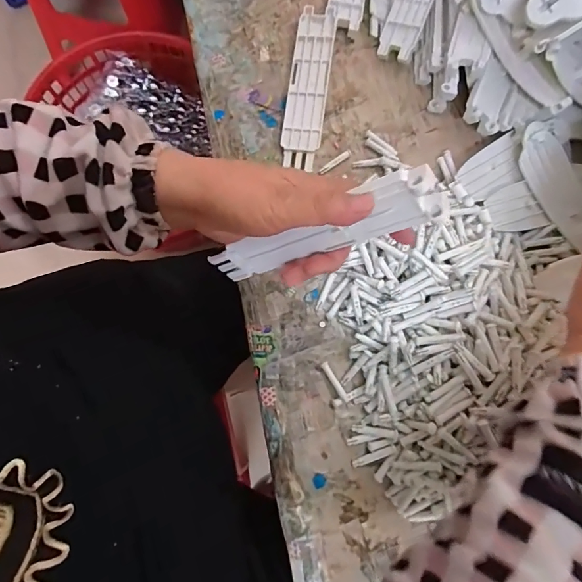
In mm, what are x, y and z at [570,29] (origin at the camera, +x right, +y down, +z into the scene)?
(236, -221, 323)

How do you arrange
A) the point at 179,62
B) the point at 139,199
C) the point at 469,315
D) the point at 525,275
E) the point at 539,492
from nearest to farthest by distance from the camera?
the point at 539,492
the point at 139,199
the point at 469,315
the point at 525,275
the point at 179,62

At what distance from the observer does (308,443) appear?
353 millimetres

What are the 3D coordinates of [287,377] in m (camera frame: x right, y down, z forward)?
(-0.003, 0.077, 0.361)

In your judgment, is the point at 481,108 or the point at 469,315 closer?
the point at 469,315

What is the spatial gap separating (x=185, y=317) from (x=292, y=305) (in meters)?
0.21

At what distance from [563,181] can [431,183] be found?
0.28m

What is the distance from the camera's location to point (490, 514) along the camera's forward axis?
201 mm

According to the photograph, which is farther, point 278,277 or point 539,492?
point 278,277

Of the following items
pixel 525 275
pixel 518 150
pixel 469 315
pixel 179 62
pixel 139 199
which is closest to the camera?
pixel 139 199

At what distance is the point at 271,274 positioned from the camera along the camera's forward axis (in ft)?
1.24

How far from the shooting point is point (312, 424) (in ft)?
1.17

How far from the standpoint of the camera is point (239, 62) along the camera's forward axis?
0.42m

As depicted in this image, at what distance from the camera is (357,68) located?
1.421 feet

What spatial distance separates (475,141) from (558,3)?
0.444ft

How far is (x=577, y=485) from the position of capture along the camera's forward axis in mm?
198

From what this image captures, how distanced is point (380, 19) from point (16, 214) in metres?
0.41

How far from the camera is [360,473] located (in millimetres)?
352

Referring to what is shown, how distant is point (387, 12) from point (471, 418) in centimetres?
42.4

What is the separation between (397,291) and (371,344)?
5.2 cm

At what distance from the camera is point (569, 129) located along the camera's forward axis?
42.0 cm

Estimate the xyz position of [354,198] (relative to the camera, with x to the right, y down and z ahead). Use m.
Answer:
(0.037, -0.054, 0.227)

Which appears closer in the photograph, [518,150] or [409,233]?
[409,233]
